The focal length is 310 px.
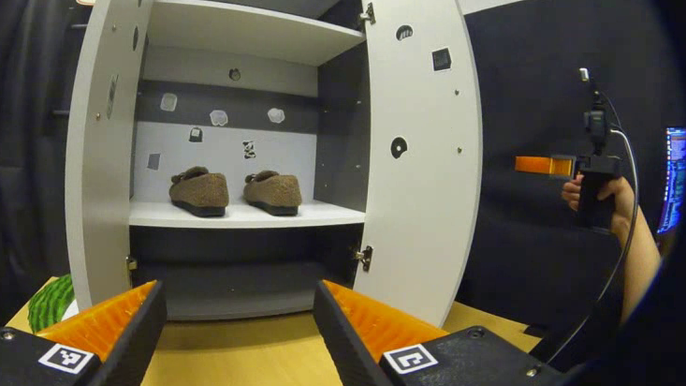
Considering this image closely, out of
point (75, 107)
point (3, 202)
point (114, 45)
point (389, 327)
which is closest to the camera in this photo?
point (389, 327)

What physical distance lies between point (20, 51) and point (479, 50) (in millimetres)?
1658

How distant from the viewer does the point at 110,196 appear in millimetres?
251

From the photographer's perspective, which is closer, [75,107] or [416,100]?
[75,107]

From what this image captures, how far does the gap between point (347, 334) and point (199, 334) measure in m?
0.59

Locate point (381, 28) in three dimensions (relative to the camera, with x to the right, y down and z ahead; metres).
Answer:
(0.106, -0.366, 0.529)

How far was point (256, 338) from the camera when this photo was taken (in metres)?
0.57

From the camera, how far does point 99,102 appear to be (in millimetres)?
175

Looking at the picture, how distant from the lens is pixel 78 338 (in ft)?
0.21

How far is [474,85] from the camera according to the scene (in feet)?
1.24

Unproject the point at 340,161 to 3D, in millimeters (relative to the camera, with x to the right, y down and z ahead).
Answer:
(-6, -84, 719)

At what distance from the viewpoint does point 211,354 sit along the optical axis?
0.47 m

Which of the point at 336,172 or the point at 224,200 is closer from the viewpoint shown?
the point at 224,200

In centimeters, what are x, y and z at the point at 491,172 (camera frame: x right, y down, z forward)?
(65.6, -6.9, 118.0)

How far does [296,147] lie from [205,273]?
43.9 centimetres

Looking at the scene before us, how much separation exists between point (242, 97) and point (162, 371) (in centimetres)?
72.2

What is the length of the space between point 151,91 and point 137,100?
4.3 centimetres

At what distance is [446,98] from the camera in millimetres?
429

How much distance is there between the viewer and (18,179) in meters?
0.40

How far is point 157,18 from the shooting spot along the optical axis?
402mm

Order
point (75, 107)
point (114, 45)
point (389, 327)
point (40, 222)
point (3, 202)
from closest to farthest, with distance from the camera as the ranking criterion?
point (389, 327) → point (75, 107) → point (114, 45) → point (3, 202) → point (40, 222)

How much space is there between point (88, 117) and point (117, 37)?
0.375ft

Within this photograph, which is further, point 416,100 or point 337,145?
point 337,145
